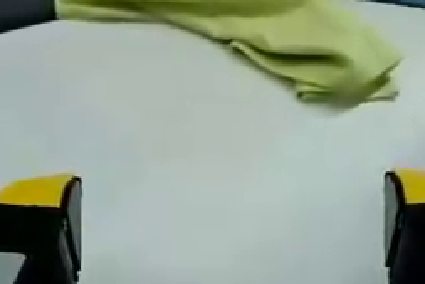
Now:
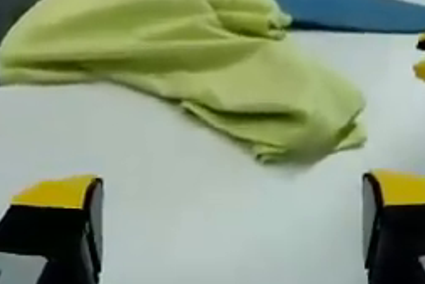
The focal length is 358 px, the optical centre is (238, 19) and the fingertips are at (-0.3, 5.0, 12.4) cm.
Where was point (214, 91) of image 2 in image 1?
[262, 34]
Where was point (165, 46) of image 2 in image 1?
out of view
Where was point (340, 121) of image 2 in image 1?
[376, 71]
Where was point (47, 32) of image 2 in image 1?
out of view
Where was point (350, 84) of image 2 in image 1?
[387, 41]
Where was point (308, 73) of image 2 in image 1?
[350, 25]
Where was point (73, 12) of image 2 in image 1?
out of view
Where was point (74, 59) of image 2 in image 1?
[131, 0]
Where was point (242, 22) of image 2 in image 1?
out of view
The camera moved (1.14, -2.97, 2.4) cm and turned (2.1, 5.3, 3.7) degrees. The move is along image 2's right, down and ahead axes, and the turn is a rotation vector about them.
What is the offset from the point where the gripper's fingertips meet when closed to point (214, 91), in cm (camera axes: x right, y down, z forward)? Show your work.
In image 1: (262, 34)
Lens distortion: small
Without the rotation = (262, 34) rotated by (-2.1, -5.3, -3.7) degrees = (230, 47)
Shift in y = 47 − 91 = -44 px
Pixels from centre = 47 − 19 = 28 px
Depth = (focal length × move down − pixels from centre × move ahead) / shift = (358 × (-2.97) − 28 × 2.4) / (-44) = (-1063.26 − 67.2) / (-44) = -1130.46 / (-44) = 25.7 cm
Right of the camera ≈ -1.8 cm
Down from the camera ≈ 5.3 cm
Offset = (right, down, depth) − fingertips = (-1.8, 5.3, 25.7) − (-0.3, 5.0, 12.4) = (-1.5, 0.3, 13.3) cm
Would closing now pinch that exact spot? no
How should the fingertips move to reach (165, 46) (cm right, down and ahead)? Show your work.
In image 1: out of view, so can't triangulate
Depth by eye ≈ 26.8 cm
Right of the camera = (x − centre x) × depth / focal length = (165 − 238) × 26.8 / 358 = -5.5 cm
Down from the camera = (y − centre y) × depth / focal length = (46 − 19) × 26.8 / 358 = 2.0 cm
Offset = (right, down, depth) − fingertips = (-5.5, 2.0, 26.8) − (-0.3, 5.0, 12.4) = (-5.2, -3.0, 14.4) cm
Would closing now pinch that exact spot? no
